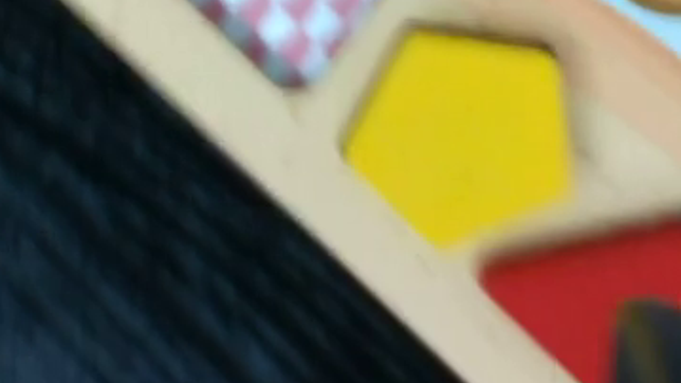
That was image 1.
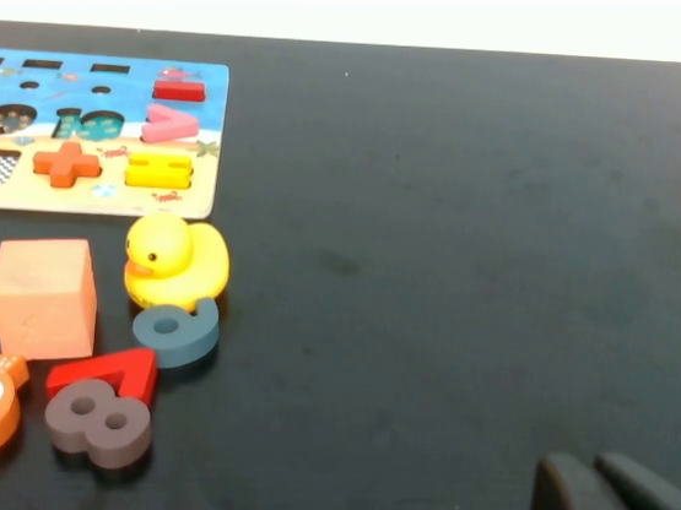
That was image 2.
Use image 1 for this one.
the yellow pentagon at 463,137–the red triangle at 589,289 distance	0.03 metres
